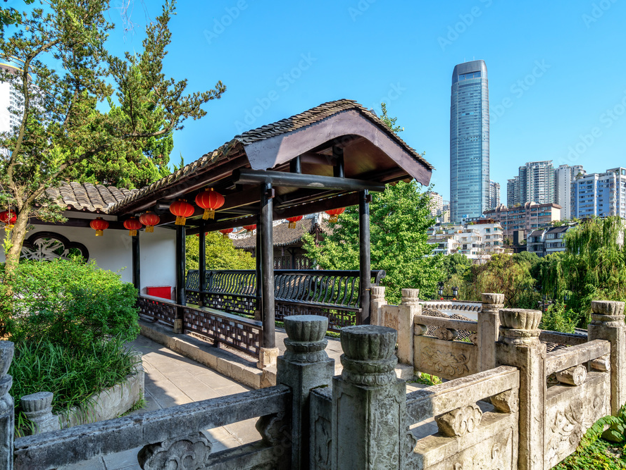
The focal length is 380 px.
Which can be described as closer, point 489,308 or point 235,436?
point 235,436

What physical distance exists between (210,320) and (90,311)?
2.34 metres

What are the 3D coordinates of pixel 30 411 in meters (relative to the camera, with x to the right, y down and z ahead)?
(-1.71, 1.07, 2.33)

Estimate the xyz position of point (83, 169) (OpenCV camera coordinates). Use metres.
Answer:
(-8.37, -2.39, 14.03)

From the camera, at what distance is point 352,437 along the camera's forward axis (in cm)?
176

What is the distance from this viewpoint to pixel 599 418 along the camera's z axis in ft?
12.2

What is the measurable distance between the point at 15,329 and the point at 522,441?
175 inches

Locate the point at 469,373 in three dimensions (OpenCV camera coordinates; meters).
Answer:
(1.95, 1.73, 4.75)

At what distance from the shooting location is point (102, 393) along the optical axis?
3.31m

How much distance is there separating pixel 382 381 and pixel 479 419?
4.26ft

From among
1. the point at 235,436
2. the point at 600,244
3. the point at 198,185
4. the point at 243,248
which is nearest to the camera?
the point at 235,436

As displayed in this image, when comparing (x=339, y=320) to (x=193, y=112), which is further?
(x=339, y=320)

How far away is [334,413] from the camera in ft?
6.14

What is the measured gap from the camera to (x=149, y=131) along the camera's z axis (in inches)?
202

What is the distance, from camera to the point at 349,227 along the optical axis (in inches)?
539

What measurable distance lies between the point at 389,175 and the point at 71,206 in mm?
5247

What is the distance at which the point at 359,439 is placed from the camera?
1.73 m

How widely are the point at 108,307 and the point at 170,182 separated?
1945 millimetres

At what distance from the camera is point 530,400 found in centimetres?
279

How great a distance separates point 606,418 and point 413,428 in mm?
1915

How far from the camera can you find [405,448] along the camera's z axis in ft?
6.13

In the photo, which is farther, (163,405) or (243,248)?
(243,248)

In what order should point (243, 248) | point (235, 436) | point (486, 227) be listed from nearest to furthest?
point (235, 436)
point (243, 248)
point (486, 227)
